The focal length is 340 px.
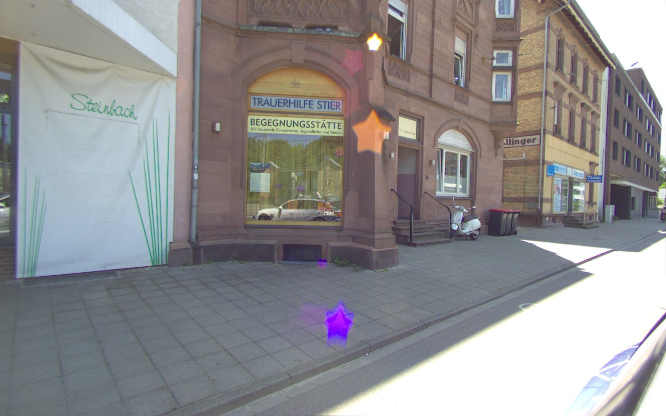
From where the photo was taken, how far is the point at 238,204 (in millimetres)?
7042

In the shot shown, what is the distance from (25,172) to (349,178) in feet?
17.5

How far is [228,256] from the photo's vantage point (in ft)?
22.2

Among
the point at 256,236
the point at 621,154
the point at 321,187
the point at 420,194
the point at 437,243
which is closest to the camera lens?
the point at 256,236

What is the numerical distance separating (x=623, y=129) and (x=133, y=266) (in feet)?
139

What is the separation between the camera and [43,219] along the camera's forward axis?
16.7 feet

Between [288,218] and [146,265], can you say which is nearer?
[146,265]

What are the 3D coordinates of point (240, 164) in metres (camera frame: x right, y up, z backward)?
(-1.81, 0.78, -7.11)

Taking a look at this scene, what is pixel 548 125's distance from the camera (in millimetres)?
19475

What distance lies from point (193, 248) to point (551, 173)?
2037cm

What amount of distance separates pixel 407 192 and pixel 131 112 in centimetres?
861

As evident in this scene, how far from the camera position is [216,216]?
682 centimetres

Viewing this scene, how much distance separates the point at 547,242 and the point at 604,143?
23944mm

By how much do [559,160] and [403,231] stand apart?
1624 centimetres

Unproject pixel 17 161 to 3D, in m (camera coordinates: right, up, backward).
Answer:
(-4.40, 0.58, -4.88)

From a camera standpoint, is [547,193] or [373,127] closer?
[373,127]

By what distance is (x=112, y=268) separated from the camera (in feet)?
18.6

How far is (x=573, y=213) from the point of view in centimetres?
2231

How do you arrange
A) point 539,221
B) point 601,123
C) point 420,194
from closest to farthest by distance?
point 420,194 < point 539,221 < point 601,123

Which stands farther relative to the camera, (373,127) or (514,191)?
(514,191)

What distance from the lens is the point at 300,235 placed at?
7.18 meters

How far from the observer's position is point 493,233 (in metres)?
14.1

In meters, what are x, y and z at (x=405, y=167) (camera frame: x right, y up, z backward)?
(2.65, 1.20, -11.89)
